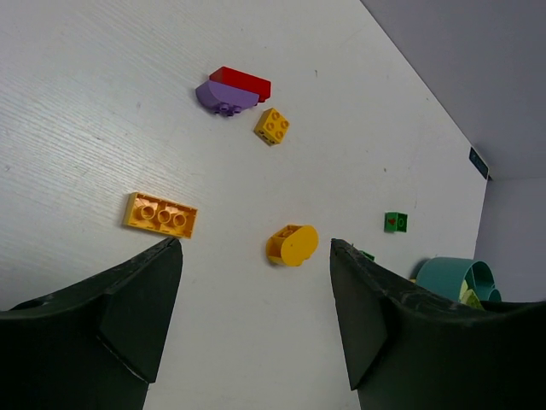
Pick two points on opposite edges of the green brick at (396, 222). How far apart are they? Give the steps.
Actual size ≈ 3.7 cm
Edges: (384, 221), (406, 223)
Size in the image = √((406 - 384)² + (223 - 221)²) = 22 px
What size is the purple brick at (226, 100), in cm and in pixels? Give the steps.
Actual size ≈ 5.9 cm
Edges: (196, 91), (249, 107)
Size in the image = √((249 - 196)² + (107 - 91)²) = 55 px
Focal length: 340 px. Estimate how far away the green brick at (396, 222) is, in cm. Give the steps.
Depth = focal length × actual size / size in the image = 340 × 3.7 / 22 = 57.2 cm
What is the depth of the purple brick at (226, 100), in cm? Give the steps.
Depth = focal length × actual size / size in the image = 340 × 5.9 / 55 = 36.5 cm
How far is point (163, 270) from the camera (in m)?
0.125
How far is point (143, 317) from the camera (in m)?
0.106
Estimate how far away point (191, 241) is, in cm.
36.3
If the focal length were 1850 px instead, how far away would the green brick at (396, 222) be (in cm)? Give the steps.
Depth = focal length × actual size / size in the image = 1850 × 3.7 / 22 = 311.1 cm
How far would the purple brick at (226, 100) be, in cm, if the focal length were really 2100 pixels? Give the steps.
Depth = focal length × actual size / size in the image = 2100 × 5.9 / 55 = 225.3 cm
